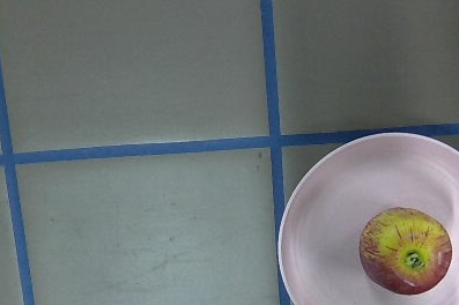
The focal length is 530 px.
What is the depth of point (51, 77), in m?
0.47
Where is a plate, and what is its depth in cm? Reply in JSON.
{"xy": [375, 173], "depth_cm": 47.9}
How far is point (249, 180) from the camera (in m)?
0.49
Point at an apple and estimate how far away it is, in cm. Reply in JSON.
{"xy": [405, 248], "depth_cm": 42.3}
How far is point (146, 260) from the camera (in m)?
0.50
